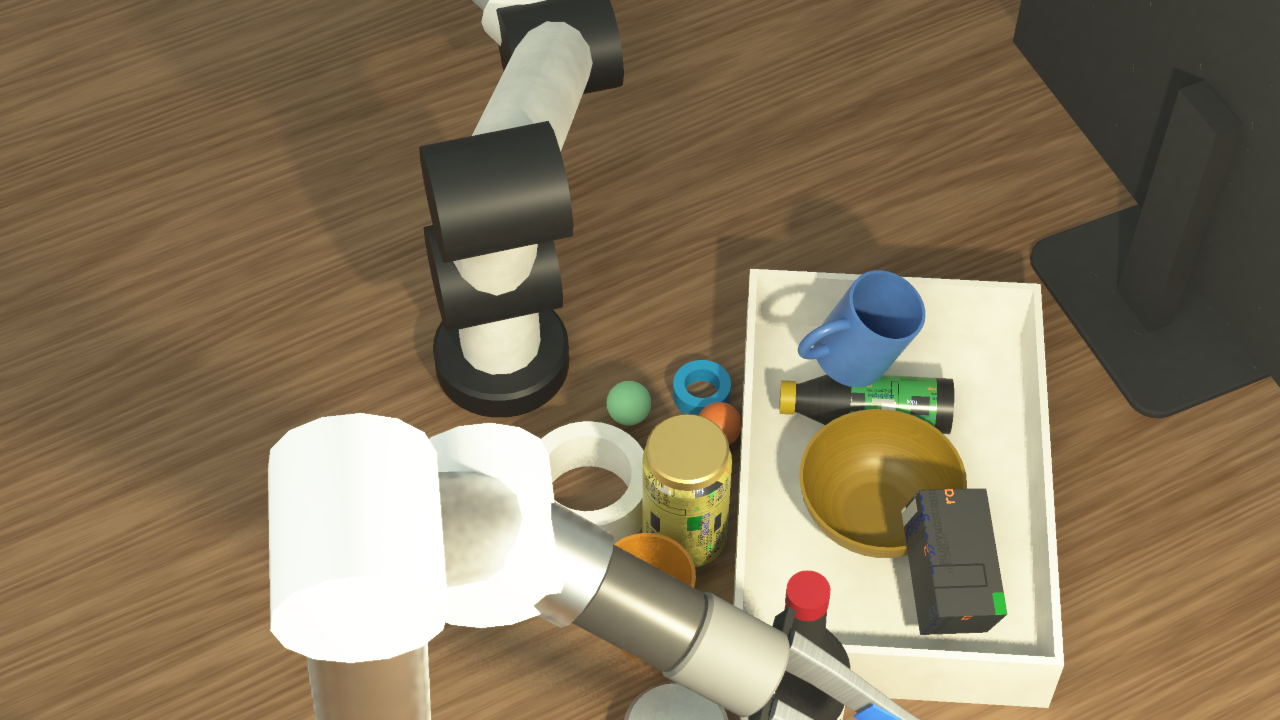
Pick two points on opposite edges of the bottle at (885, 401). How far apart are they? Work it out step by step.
True size ≈ 15.1 cm
Endpoints: (780, 395), (953, 406)
Apparent size = √((953 - 780)² + (406 - 395)²) = 173 px
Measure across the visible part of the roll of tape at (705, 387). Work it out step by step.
True size ≈ 5.1 cm
Endpoints: (673, 387), (730, 387)
Apparent size = 730 - 673 = 57 px
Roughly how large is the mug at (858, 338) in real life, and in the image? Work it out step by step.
True size ≈ 10.5 cm
Endpoints: (827, 374), (909, 283)
Apparent size = √((909 - 827)² + (374 - 283)²) = 122 px
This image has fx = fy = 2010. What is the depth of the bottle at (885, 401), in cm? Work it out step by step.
Depth = focal length × true size / apparent size = 2010 × 15.1 / 173 = 175.4 cm
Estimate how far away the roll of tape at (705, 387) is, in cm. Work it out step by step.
Depth = focal length × true size / apparent size = 2010 × 5.1 / 57 = 179.8 cm
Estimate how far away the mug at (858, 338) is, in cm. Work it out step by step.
Depth = focal length × true size / apparent size = 2010 × 10.5 / 122 = 173.0 cm
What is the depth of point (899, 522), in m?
1.732
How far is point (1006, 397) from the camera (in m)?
1.813
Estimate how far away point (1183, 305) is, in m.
1.865
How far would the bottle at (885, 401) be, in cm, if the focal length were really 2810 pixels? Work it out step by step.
Depth = focal length × true size / apparent size = 2810 × 15.1 / 173 = 245.3 cm
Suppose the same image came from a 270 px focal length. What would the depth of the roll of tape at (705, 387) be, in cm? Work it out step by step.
Depth = focal length × true size / apparent size = 270 × 5.1 / 57 = 24.2 cm
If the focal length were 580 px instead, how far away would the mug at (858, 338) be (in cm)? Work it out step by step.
Depth = focal length × true size / apparent size = 580 × 10.5 / 122 = 49.9 cm
